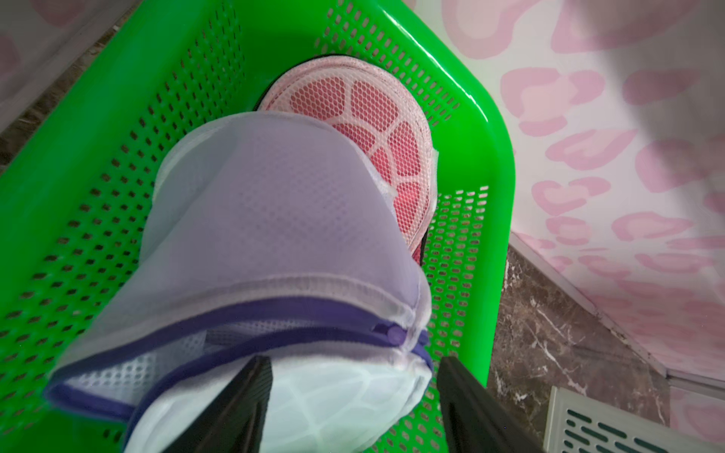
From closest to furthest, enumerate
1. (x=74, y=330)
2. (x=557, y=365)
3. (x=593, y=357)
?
(x=74, y=330), (x=557, y=365), (x=593, y=357)

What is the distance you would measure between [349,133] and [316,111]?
0.029m

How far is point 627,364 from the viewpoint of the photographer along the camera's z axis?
1.647 ft

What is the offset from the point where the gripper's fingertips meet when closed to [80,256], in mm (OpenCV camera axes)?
(-125, -37, 20)

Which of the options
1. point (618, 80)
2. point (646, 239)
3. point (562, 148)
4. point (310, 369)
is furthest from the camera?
point (646, 239)

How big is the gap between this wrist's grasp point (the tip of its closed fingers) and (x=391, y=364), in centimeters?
2.8

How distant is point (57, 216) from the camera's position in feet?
0.327

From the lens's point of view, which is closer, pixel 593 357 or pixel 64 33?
pixel 64 33

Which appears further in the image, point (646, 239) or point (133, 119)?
point (646, 239)

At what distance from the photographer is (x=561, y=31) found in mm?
179

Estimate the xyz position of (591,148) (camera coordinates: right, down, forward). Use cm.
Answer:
(23.1, -7.1, 24.5)

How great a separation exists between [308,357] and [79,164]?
0.117m

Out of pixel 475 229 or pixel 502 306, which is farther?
pixel 502 306

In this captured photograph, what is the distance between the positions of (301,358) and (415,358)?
0.196ft

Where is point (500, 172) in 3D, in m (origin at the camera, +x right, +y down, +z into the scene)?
(0.131, -0.045, 0.226)

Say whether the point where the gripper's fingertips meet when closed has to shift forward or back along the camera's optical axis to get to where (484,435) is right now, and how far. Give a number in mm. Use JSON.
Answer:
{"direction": "back", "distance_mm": 32}

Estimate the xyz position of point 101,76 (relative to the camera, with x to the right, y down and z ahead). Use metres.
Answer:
(-0.104, -0.058, 0.104)

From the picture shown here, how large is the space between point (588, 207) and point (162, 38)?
16.77 inches

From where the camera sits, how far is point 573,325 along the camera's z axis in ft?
1.400

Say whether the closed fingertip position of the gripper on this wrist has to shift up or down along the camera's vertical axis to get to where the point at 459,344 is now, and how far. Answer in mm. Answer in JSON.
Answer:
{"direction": "down", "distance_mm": 35}

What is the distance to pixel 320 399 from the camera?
12.0cm

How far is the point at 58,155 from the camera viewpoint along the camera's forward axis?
9.6 cm

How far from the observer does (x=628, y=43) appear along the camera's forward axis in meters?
0.171

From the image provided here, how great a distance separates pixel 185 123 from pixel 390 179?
15.1 cm

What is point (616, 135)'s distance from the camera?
226 mm

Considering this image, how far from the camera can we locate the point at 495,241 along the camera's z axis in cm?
21.0

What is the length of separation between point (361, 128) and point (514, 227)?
0.320 metres
